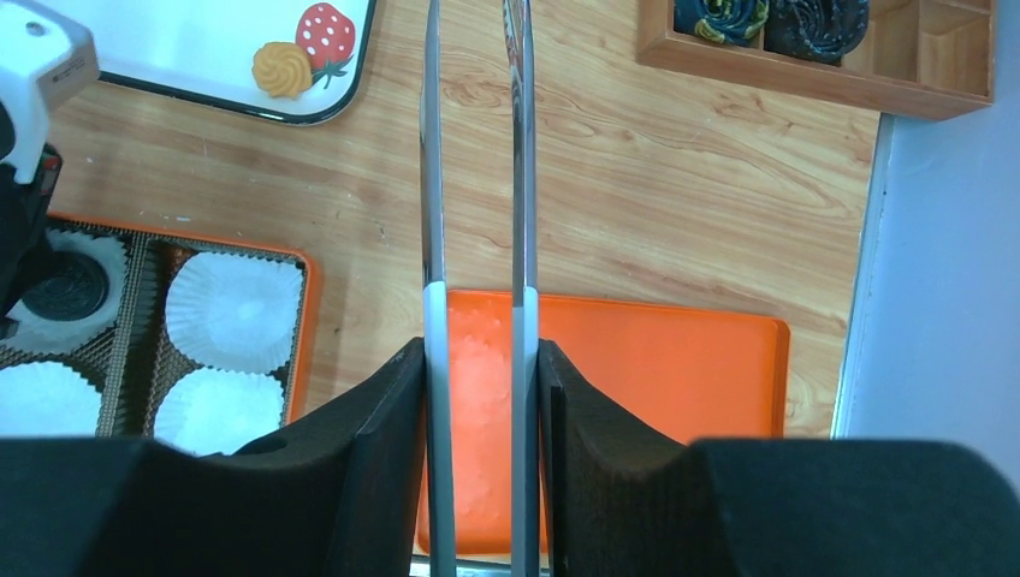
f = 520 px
distance from camera to the white strawberry-patterned tray in inches?
Answer: 14.3
Do you know how wide the swirled cookie is in inches?
Answer: 1.6
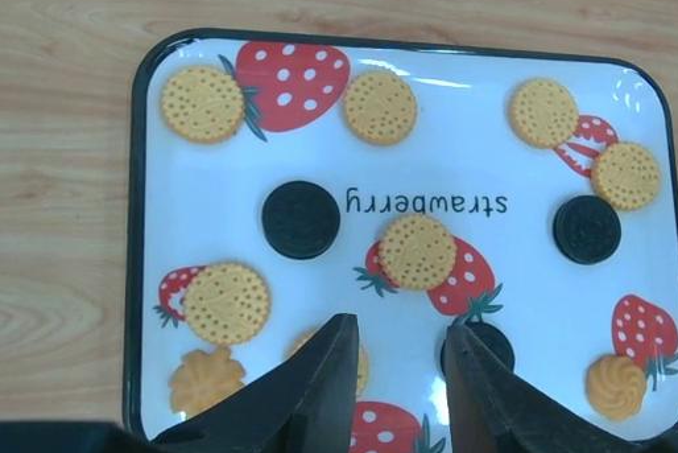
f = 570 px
distance from camera to the strawberry tray in inches?
Answer: 14.9
Do you know how wide the black cookie seen at <301, 218> is in inches?
Answer: 1.8
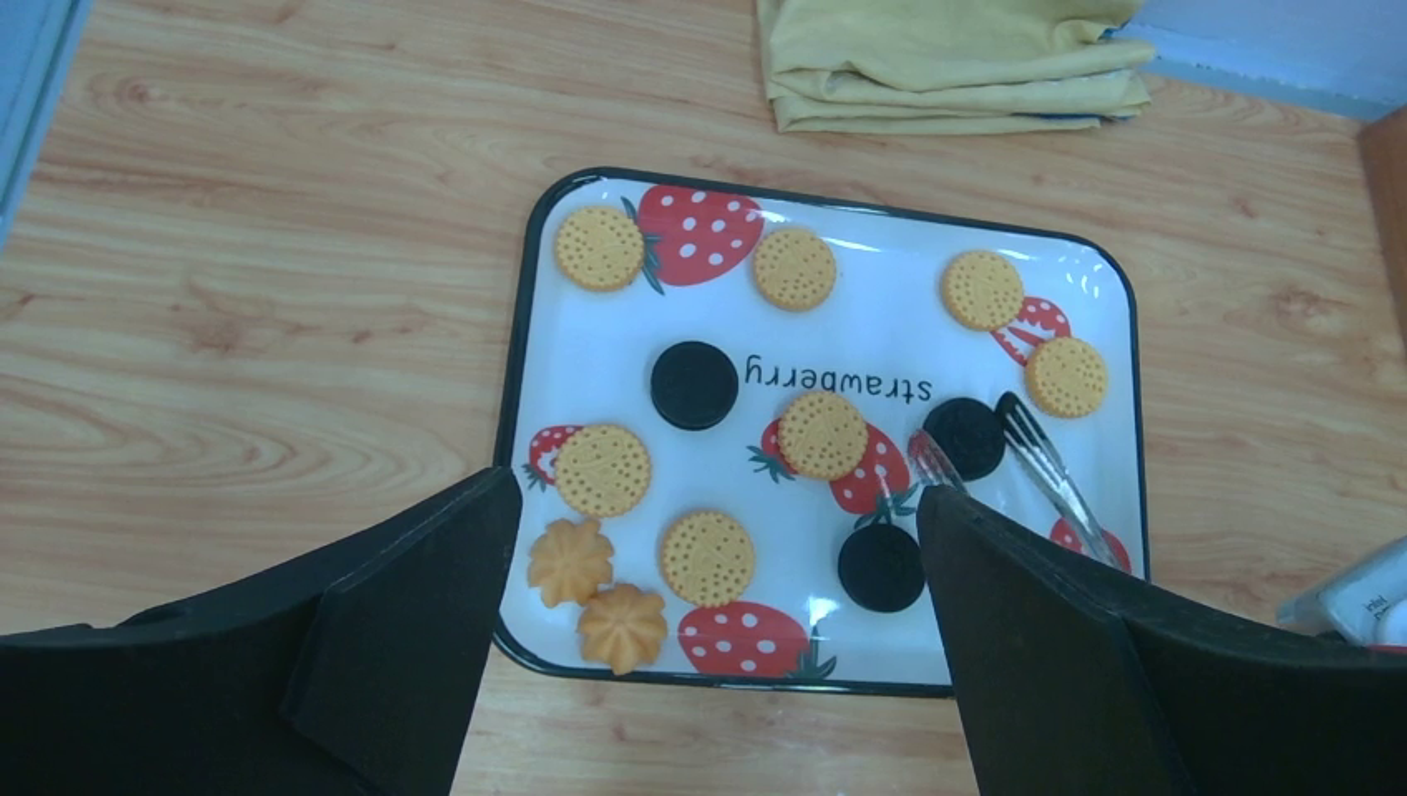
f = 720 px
distance from camera to the tray in inches?
Answer: 16.0
Do you know how wide the golden cookie seen at <705, 551> is in inches?
Answer: 1.9
